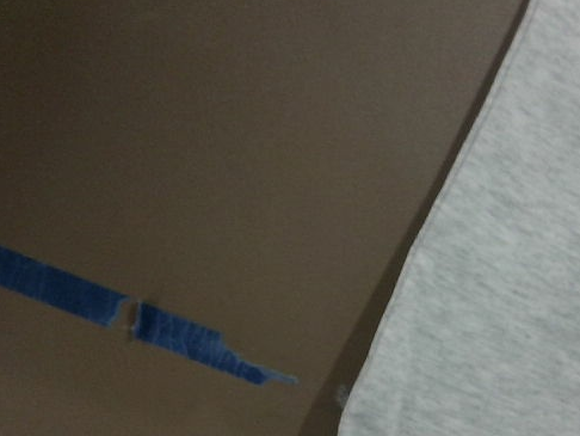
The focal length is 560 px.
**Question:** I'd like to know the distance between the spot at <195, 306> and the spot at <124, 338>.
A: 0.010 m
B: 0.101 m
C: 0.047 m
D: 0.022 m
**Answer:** D

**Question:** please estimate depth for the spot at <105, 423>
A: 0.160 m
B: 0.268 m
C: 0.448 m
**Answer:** A

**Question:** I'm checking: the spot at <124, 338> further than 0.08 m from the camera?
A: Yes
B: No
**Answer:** A

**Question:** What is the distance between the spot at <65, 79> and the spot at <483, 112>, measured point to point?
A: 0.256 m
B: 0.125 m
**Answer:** B

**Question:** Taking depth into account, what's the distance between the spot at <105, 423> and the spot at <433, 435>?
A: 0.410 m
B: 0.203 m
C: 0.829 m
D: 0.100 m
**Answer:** D

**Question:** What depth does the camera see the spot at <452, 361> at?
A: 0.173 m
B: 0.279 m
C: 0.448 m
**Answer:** A

